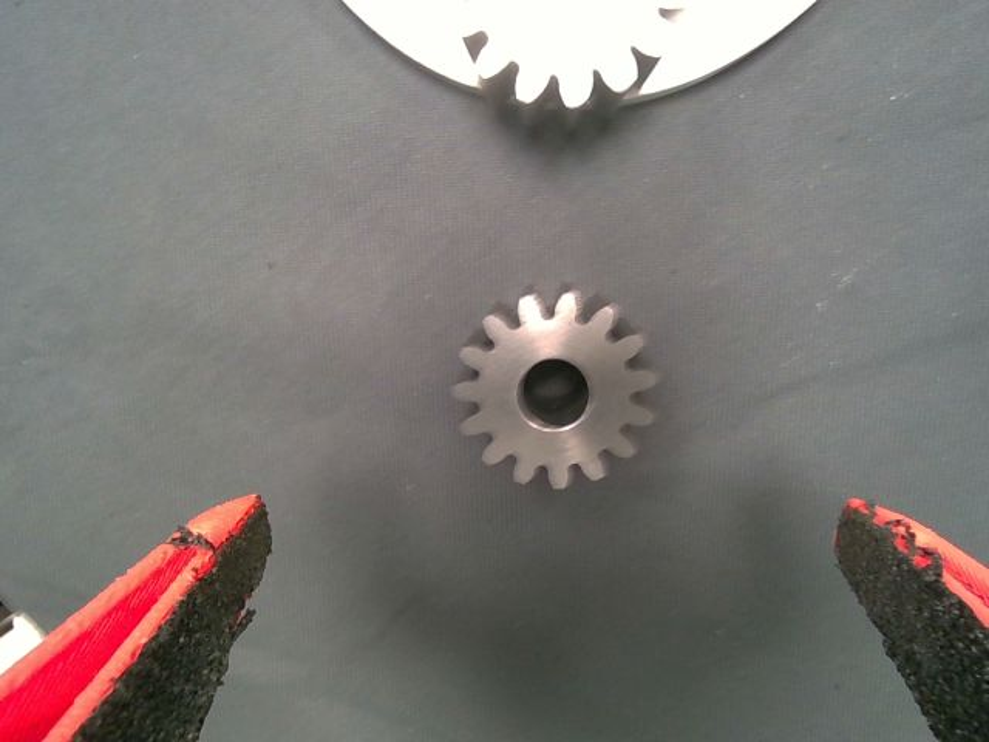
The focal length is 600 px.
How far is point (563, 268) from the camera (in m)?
0.14
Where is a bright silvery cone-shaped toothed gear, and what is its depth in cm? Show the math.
Position in the image: (572, 42)
Opposite edges: (476, 54), (662, 54)
Span in pixels = 662 - 476 = 186 px
Actual span: about 3.1 cm
Depth = focal length * actual span / span in pixels = 600 * 3.1 / 186 = 10.0 cm
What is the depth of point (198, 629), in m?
0.08
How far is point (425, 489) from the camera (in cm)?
15.6
